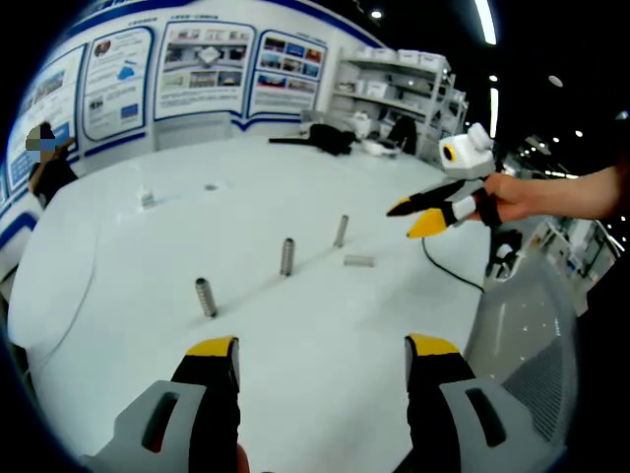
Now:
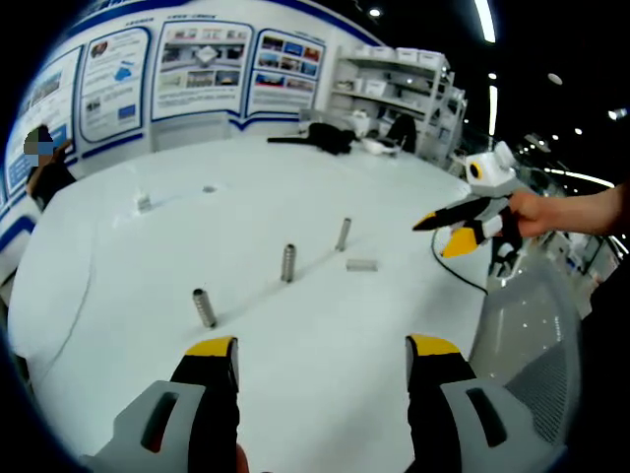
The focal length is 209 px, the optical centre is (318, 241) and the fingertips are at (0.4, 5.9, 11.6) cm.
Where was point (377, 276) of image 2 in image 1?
[374, 272]
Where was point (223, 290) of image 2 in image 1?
[224, 283]
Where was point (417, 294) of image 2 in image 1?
[414, 291]
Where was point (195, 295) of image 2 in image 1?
[197, 283]
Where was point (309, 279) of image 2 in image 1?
[308, 274]
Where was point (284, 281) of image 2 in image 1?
[284, 274]
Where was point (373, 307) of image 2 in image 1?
[369, 302]
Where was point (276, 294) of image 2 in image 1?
[275, 286]
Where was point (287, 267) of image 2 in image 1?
[286, 261]
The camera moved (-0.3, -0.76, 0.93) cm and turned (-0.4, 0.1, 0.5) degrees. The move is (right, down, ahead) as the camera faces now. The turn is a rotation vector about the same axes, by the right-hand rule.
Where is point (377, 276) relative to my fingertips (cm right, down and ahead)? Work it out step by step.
Match in image 1: (374, 272)
Lens distortion: small
With the camera's turn undone = (374, 272) rotated by (0.4, -0.1, -0.5) degrees = (374, 270)
Parallax in y = 270 - 276 = -6 px, too small to triangulate
Depth by eye: about 31.4 cm
Right of the camera: about 9.2 cm
Down from the camera: about 5.4 cm
From the fingertips = (right, down, depth) - fingertips = (9.2, 5.4, 31.4) - (0.4, 5.9, 11.6) = (8.8, -0.5, 19.8) cm
Would the fingertips close on that exact spot? no
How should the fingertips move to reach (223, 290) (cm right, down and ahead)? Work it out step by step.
Match in image 1: (224, 283)
Lens distortion: small
With the camera's turn undone = (224, 283) rotated by (0.4, -0.1, -0.5) degrees = (224, 282)
Parallax in y = 282 - 290 = -8 px, too small to triangulate
Depth by eye: about 24.2 cm
Right of the camera: about -12.1 cm
Down from the camera: about 6.2 cm
From the fingertips = (right, down, depth) - fingertips = (-12.1, 6.2, 24.2) - (0.4, 5.9, 11.6) = (-12.5, 0.3, 12.6) cm
Would the fingertips close on that exact spot? no
